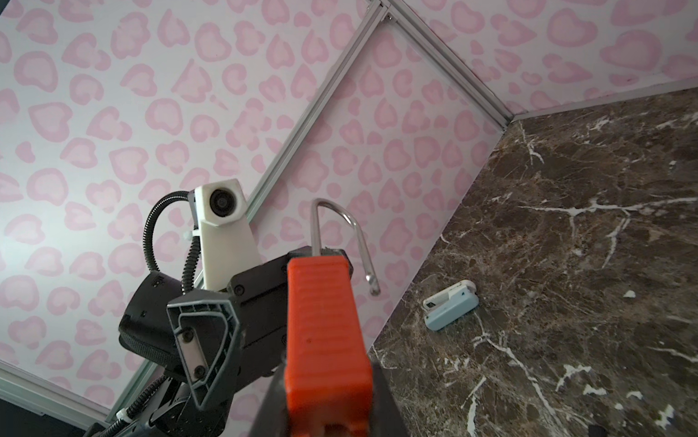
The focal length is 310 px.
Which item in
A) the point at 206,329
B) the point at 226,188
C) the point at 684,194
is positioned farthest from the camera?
the point at 684,194

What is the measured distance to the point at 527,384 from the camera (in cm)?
41.7

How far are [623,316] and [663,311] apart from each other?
3.4 centimetres

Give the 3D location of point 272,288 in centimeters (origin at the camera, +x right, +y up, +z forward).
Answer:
(-6.1, -5.1, 24.0)

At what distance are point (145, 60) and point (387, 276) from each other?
0.690 meters

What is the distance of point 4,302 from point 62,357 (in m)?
0.146

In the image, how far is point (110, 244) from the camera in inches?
23.44

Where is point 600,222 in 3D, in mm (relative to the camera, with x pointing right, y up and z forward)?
(343, -4, 452)

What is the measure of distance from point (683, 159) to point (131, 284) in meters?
0.915

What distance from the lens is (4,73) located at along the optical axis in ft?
1.669

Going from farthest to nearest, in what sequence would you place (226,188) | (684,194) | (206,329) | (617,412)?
(684,194), (617,412), (226,188), (206,329)

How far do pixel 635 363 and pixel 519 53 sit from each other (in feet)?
1.682

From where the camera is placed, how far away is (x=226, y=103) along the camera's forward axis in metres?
0.624

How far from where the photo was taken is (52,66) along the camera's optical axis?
20.76 inches

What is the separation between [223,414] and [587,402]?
0.382m

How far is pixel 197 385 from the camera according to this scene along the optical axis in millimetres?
180

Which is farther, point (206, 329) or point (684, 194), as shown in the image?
point (684, 194)

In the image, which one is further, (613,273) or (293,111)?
(293,111)

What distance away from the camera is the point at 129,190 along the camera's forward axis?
1.945 ft

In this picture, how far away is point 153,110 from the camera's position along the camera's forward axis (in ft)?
1.924

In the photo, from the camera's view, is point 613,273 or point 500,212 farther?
point 500,212

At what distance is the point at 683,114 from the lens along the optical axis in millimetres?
440

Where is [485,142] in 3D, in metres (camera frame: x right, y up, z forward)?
(0.342, 0.183, 0.806)
